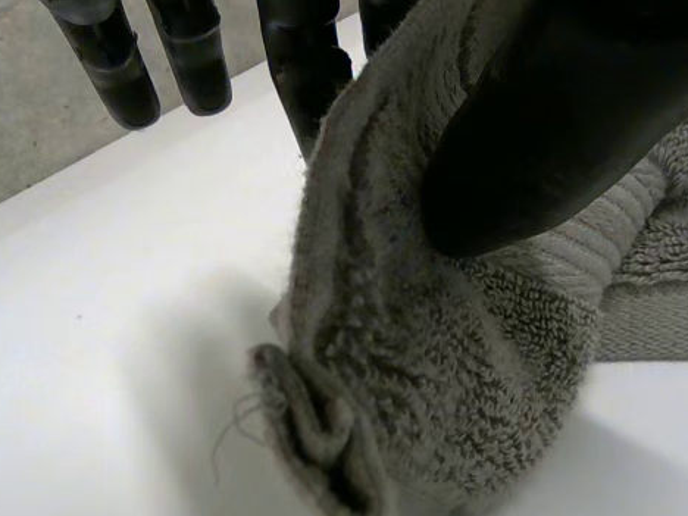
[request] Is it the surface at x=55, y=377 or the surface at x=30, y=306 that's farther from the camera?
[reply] surface at x=30, y=306
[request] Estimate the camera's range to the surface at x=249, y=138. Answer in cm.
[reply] 43.9
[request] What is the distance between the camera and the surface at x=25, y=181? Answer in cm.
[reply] 58.5
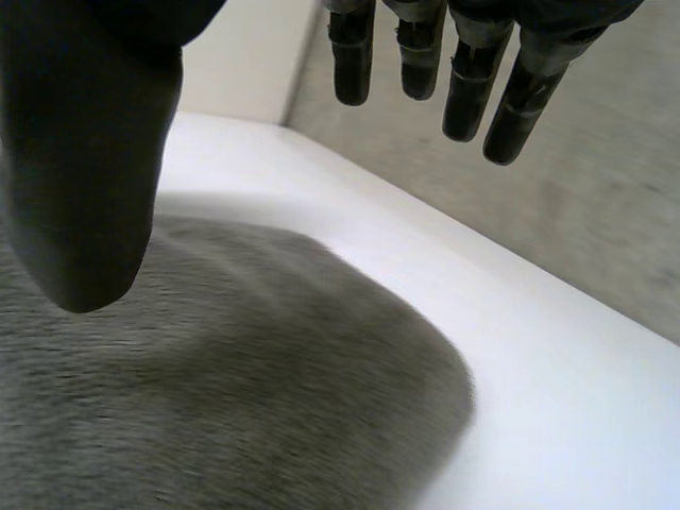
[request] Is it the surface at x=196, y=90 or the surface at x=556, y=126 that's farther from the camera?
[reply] surface at x=196, y=90
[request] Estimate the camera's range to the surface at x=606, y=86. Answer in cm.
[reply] 57.1
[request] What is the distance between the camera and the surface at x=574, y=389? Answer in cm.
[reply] 36.9
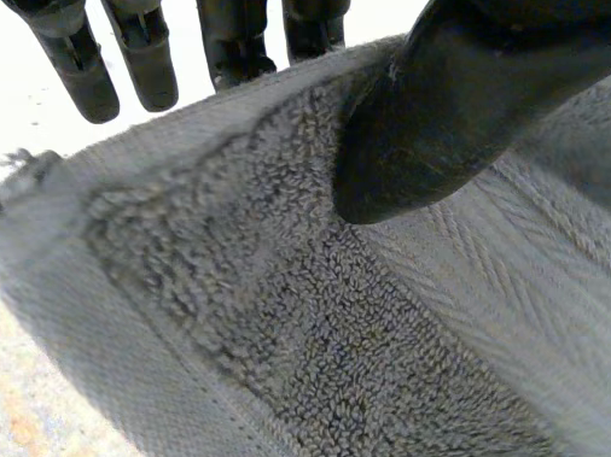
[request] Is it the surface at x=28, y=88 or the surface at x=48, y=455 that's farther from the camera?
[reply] surface at x=28, y=88
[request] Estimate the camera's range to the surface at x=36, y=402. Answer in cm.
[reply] 48.7
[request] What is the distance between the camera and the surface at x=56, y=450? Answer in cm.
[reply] 46.7
